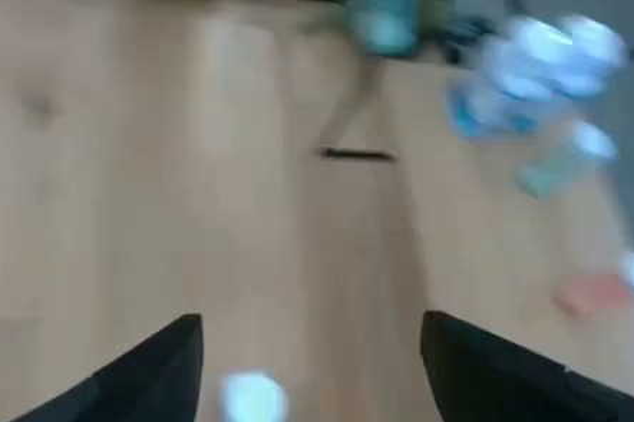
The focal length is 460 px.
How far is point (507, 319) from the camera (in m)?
0.323
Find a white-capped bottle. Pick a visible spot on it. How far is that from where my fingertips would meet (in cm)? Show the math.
Where the fingertips would meet: at (316, 329), depth ≈ 10.9 cm
White-capped bottle: at (251, 404), depth ≈ 32.5 cm
Forward = object depth - fingertip depth = 32.5 - 10.9 = 21.6 cm
Right of the fingertips ≈ -2.5 cm
Down from the fingertips ≈ 8.9 cm
Distance = √(forward² + right² + down²) = √(21.6² + (-2.5)² + 8.9²) = 23.5 cm
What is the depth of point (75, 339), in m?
0.394
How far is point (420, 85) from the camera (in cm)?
38.6
